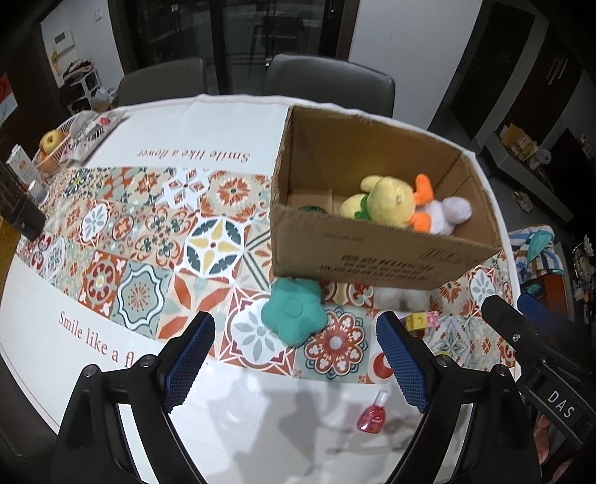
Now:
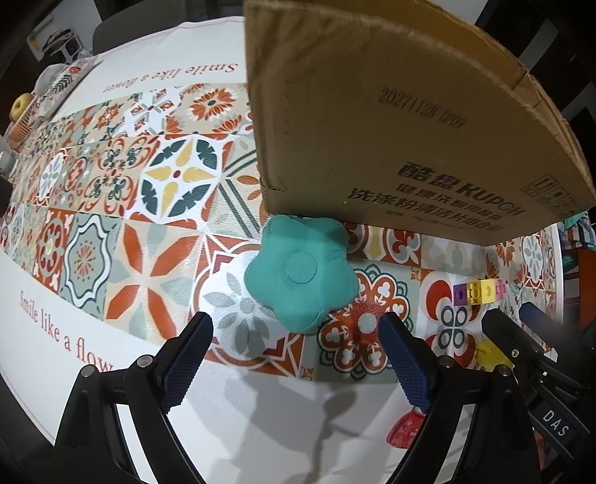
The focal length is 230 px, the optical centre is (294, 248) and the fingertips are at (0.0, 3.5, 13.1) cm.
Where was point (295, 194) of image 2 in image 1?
[290, 267]
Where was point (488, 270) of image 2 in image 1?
[431, 307]
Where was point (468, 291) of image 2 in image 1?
[407, 322]
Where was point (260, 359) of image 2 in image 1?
[268, 364]
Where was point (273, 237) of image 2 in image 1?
[278, 290]
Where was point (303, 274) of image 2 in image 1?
[295, 311]
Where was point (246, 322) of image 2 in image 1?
[260, 340]
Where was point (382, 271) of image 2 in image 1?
[345, 310]
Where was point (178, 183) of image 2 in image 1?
[215, 252]
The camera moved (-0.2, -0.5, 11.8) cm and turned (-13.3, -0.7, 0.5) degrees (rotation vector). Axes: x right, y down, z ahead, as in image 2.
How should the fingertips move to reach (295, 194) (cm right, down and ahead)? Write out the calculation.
In image 1: (290, 267)
Lens distortion: too large to triangulate
Depth ≈ 14.1 cm
Right of the camera = (x - centre x) * depth / focal length = (295 - 294) * 14.1 / 230 = 0.1 cm
Down from the camera = (y - centre y) * depth / focal length = (194 - 248) * 14.1 / 230 = -3.3 cm
Offset = (right, down, depth) - fingertips = (0.1, -3.3, 14.1) - (0.0, 3.5, 13.1) = (0.1, -6.8, 1.0) cm
Would closing now pinch that exact spot? no
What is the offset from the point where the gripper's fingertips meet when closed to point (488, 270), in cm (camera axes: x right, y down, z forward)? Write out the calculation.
In image 1: (431, 307)
Lens distortion: too large to triangulate
Depth ≈ 18.2 cm
Right of the camera ≈ 20.9 cm
Down from the camera ≈ 2.4 cm
Offset = (right, down, depth) - fingertips = (20.9, 2.4, 18.2) - (0.0, 3.5, 13.1) = (20.9, -1.1, 5.1) cm
Would closing now pinch that exact spot? no
